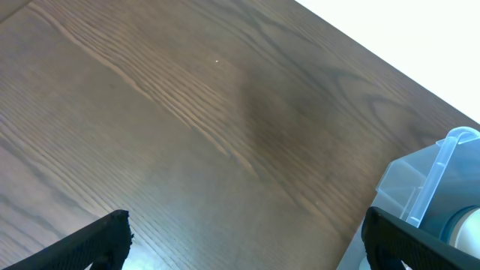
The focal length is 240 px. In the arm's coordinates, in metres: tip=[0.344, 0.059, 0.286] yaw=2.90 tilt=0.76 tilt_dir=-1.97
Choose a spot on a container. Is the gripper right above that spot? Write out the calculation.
Container: at (420, 180)
Going straight down, the gripper lands at: (211, 211)
Gap right in the image ≈ 0.266 m
Gap up in the image ≈ 0.041 m
Image right, in the arm's axes = (cos(yaw), sin(yaw)) = (cos(2.90), sin(2.90)) = (-0.971, 0.239)
Image up, in the arm's axes = (-sin(yaw), cos(yaw)) = (-0.239, -0.971)
Move = gap right * image right + gap up * image up = 0.266 * (-0.971, 0.239) + 0.041 * (-0.239, -0.971) = (-0.268, 0.024) m
Goal = tip + move = (0.344, 0.059) + (-0.268, 0.024) = (0.076, 0.083) m
Length of the move = sqrt((-0.268)^2 + 0.024^2) = 0.269 m
Lined up (within 0.02 m)? 0.269 >= 0.02, so no
